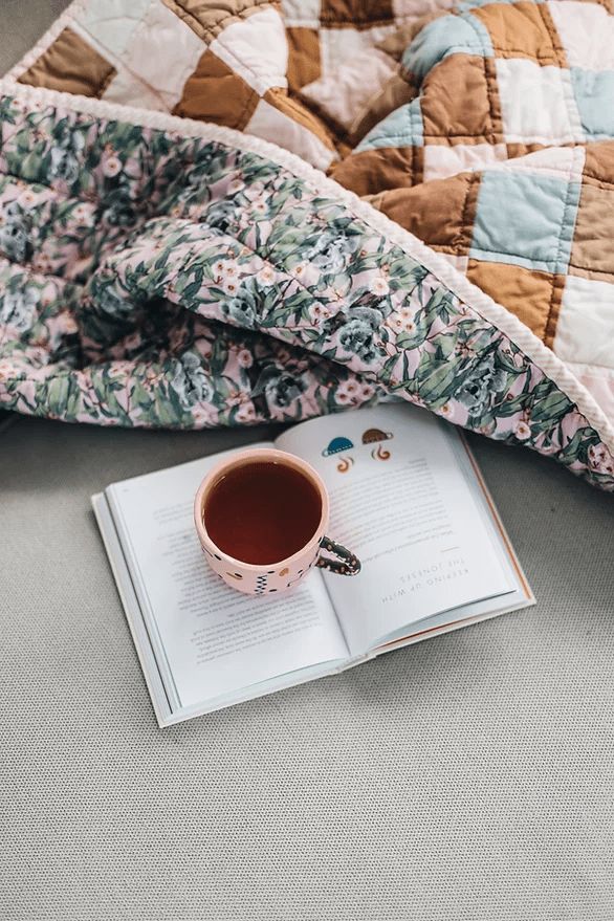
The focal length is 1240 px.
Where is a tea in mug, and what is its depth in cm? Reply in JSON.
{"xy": [262, 511], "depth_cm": 86.1}
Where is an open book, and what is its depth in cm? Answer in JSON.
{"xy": [325, 612], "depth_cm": 87.9}
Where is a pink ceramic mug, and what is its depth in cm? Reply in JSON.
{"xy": [280, 567], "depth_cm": 82.2}
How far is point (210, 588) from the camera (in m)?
0.882
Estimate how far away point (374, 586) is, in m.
0.872
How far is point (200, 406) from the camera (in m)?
0.933
